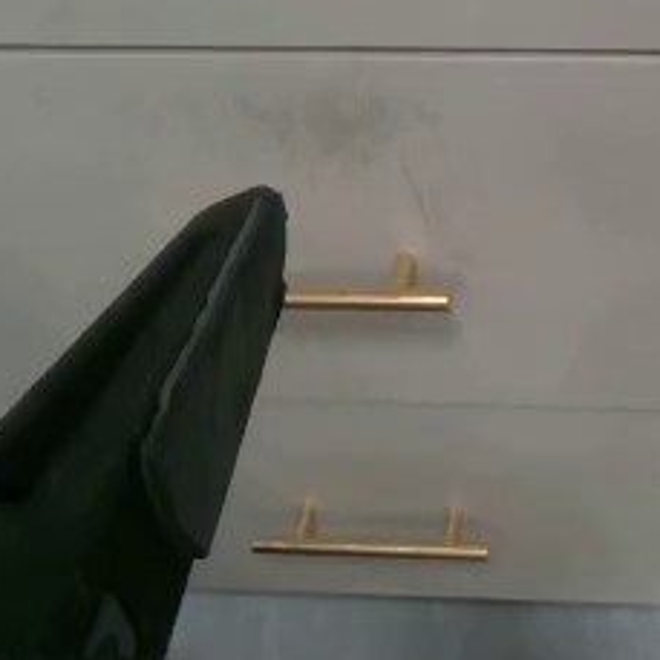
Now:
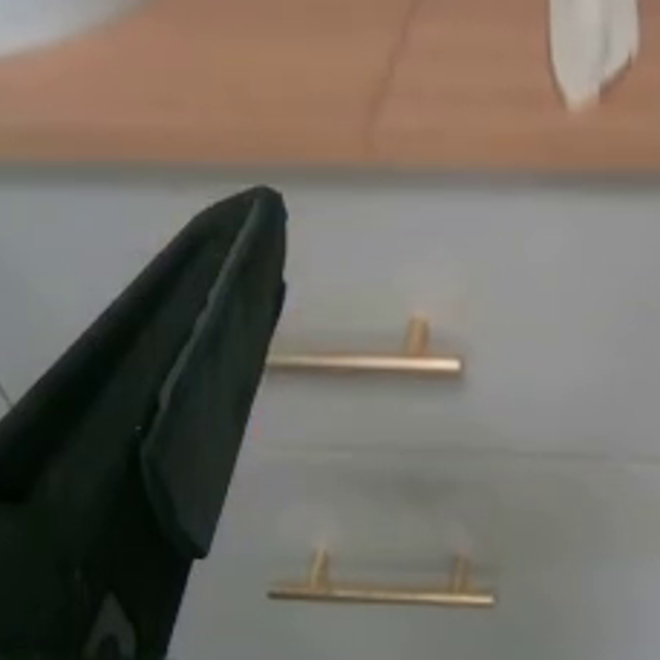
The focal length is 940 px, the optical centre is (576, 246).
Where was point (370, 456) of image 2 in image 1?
[236, 69]
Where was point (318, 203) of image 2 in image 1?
out of view
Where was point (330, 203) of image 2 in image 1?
out of view
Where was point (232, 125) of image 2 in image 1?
out of view
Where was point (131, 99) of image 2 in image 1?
out of view
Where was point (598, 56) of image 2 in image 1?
out of view
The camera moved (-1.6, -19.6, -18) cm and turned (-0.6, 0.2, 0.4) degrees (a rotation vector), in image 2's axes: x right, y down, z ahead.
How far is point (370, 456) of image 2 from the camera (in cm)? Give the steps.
In image 1: (236, 69)
Lens distortion: small
With the camera's turn undone = (236, 69) rotated by (0.6, -0.2, -0.4) degrees = (230, 61)
Shift in y = 61 - 456 = -395 px
Pixels from centre = 61 - 246 = -185 px
Depth = (focal length · move down - pixels from centre · move ahead) / shift = (940 · (-19.6) - (-185) · (-18)) / (-395) = (-18424 - 3330) / (-395) = -21754 / (-395) = 55.1 cm
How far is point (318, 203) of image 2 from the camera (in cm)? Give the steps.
In image 1: out of view, so can't triangulate
Depth by eye ≈ 40.6 cm
